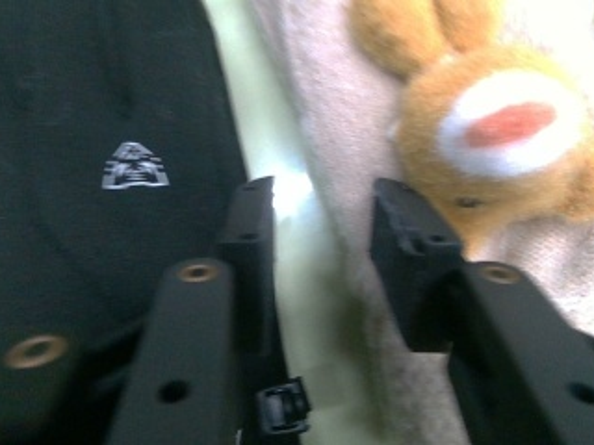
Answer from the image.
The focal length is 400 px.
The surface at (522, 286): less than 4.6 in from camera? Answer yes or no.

yes

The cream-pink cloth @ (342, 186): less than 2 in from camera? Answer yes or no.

no

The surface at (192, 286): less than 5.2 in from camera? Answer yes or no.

yes

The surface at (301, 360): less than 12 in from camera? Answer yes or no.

yes

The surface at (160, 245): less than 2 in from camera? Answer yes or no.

no

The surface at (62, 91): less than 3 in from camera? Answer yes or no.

no

